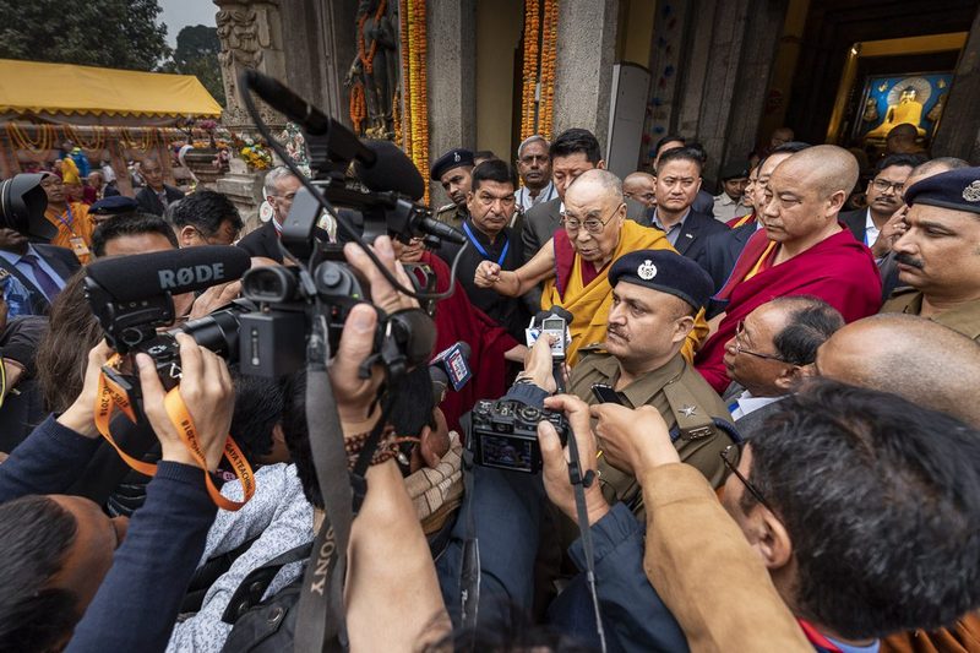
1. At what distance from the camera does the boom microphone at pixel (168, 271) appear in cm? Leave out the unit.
72.7
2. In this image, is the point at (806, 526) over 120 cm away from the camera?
No
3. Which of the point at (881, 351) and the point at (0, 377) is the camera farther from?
point at (0, 377)
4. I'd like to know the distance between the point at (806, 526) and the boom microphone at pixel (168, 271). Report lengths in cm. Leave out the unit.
82.3
